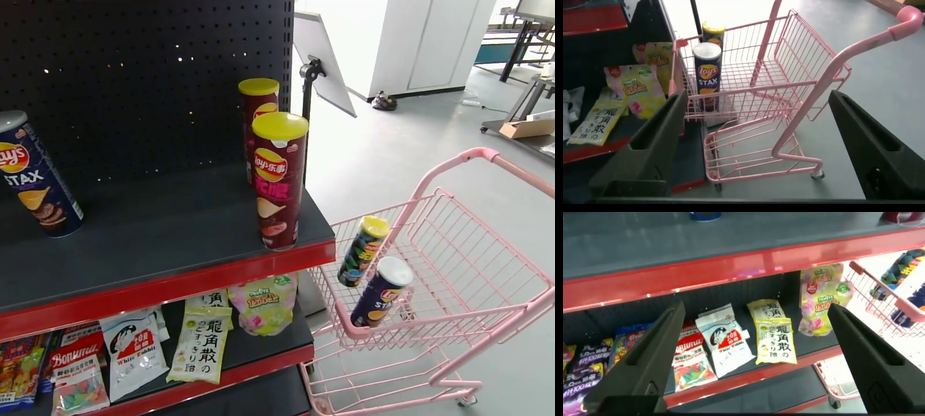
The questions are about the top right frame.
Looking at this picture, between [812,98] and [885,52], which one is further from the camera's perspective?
[885,52]

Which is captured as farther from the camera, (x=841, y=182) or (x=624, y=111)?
(x=841, y=182)

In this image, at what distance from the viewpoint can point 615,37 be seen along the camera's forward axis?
0.677 meters

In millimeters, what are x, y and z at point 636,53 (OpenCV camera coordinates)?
(-397, -185, 694)

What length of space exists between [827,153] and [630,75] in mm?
1135

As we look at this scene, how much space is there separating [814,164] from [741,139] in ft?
1.524

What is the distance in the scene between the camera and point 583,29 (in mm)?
356

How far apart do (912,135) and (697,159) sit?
1442mm

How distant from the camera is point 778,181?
3.457 feet

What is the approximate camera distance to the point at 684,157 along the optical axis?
100.2 cm

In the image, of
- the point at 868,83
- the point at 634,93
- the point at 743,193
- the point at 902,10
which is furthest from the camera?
the point at 868,83

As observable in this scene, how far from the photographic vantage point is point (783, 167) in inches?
42.93

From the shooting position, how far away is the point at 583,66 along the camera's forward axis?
0.723 m

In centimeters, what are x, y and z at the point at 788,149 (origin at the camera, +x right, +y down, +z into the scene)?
(29.1, 29.5, 117.4)

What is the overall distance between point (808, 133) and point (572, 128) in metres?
1.208

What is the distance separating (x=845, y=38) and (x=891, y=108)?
1.127m

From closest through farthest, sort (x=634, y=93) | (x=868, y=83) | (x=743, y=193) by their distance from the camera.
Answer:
(x=634, y=93)
(x=743, y=193)
(x=868, y=83)

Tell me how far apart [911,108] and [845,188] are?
0.921m

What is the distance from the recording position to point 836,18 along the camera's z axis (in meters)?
2.530

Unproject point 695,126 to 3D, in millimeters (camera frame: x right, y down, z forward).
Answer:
(-282, 141, 1118)

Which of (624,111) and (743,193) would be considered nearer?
(624,111)

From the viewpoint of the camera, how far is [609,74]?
598mm

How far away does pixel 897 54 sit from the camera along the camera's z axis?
1827mm
